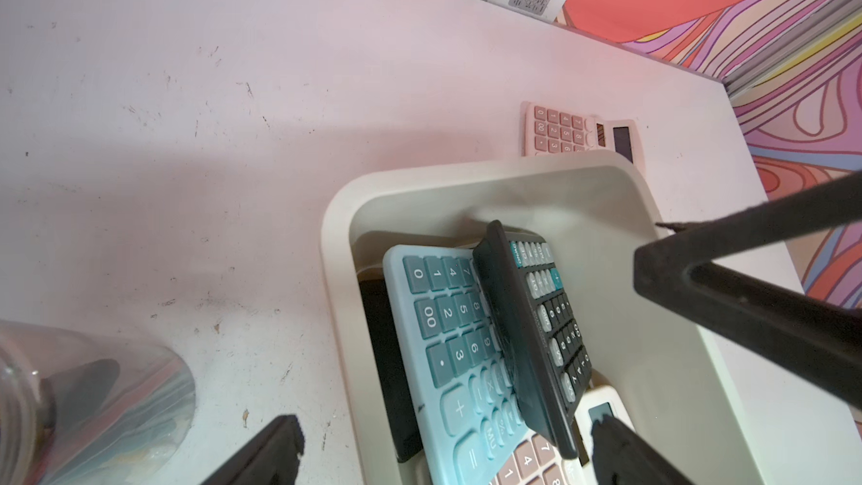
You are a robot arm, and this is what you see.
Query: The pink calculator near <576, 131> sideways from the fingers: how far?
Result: right by 16.7 centimetres
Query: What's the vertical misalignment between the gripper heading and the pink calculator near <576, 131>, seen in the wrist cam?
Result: up by 3.1 centimetres
